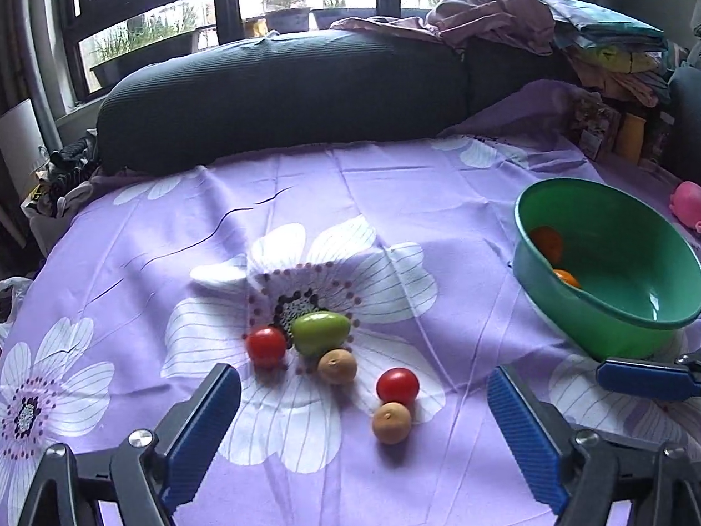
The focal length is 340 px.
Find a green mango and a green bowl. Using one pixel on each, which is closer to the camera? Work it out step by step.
Green mango: at (318, 332), depth ≈ 24.5 cm
Green bowl: at (639, 275), depth ≈ 28.5 cm
Comparison: 24.5 < 28.5
Closer: green mango
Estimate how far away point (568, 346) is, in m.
0.211
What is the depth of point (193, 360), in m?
0.223
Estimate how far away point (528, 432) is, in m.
0.079
